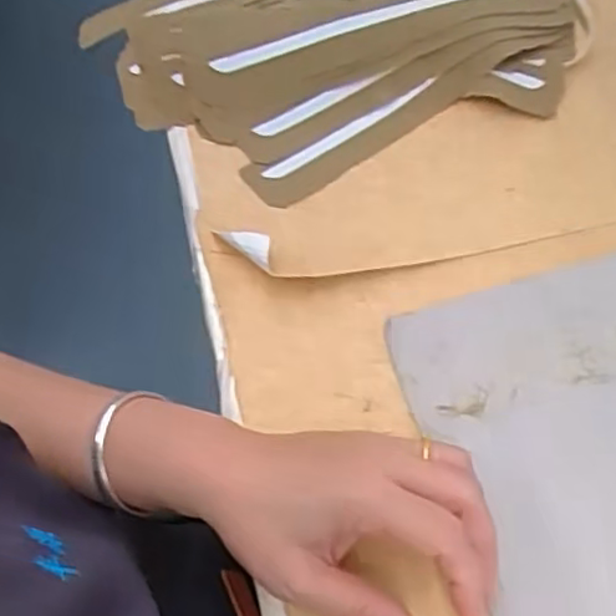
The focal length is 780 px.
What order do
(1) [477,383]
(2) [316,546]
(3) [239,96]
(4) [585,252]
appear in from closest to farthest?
(2) [316,546]
(1) [477,383]
(4) [585,252]
(3) [239,96]

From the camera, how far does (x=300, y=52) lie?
1.638ft

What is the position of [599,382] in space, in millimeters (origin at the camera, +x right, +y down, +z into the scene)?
(155, 40, 406)

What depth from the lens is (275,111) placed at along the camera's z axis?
0.498 m

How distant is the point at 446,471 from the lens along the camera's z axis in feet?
1.113

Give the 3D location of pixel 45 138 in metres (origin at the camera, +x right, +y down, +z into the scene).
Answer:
(-0.616, -0.401, 1.889)

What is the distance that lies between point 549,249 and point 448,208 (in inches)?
2.56

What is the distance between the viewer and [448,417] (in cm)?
40.4

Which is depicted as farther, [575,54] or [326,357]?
[575,54]

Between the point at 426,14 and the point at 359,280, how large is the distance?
197mm

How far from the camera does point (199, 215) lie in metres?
0.462

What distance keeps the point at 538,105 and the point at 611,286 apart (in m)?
0.142

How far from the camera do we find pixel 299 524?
323mm

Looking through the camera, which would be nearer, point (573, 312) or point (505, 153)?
point (573, 312)

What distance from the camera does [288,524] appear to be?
1.067 ft

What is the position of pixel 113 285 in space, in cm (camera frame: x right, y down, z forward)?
(-40.1, -4.8, 166.2)

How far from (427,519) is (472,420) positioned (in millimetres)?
99

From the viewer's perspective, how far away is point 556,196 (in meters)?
0.464

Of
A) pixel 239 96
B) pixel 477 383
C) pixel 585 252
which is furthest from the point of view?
pixel 239 96

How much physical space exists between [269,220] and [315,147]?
67 millimetres

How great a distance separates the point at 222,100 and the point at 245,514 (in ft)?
0.900

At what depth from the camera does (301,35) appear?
19.54 inches

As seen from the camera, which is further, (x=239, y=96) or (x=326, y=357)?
(x=239, y=96)
